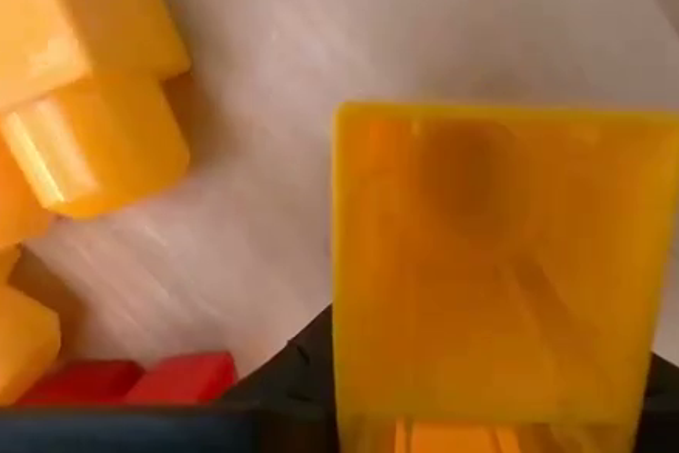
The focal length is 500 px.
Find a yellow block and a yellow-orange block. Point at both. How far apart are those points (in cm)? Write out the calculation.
Yellow block: at (506, 203), depth ≈ 5.4 cm
Yellow-orange block: at (42, 50), depth ≈ 7.1 cm
Gap in the image plane ≈ 6.7 cm
Depth gap = 7.1 − 5.4 = 1.7 cm
Distance = √(gap in the image plane² + depth gap²) = √(6.7² + 1.7²) = 6.9 cm
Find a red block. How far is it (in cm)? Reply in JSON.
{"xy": [189, 379], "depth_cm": 11.1}
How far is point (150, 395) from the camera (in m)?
0.106
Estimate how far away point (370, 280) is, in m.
0.057
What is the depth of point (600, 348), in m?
0.058
